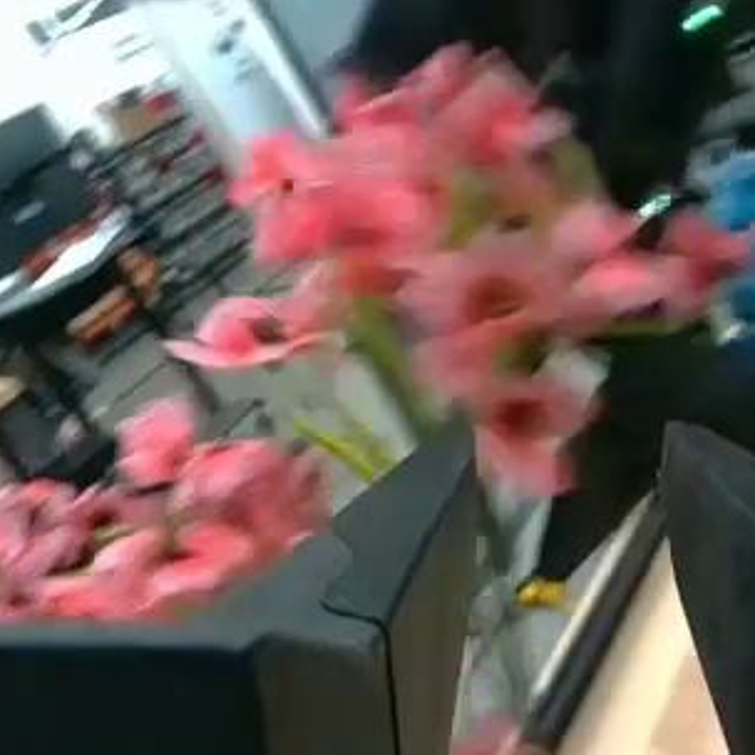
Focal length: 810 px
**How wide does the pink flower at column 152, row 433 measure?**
23 mm

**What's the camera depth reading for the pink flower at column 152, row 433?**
250 mm

